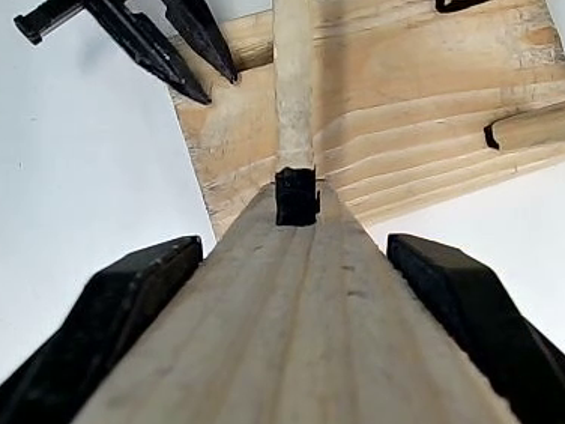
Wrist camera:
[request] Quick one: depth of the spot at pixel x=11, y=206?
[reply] 27.0 cm
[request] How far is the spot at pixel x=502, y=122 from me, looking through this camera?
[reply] 26.5 cm
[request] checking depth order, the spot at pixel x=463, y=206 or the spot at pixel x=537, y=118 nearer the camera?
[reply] The spot at pixel x=537, y=118
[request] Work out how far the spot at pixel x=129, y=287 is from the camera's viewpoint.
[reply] 7.2 cm
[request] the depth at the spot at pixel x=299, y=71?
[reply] 11.2 cm
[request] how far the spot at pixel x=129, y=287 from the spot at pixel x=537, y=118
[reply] 23.9 cm
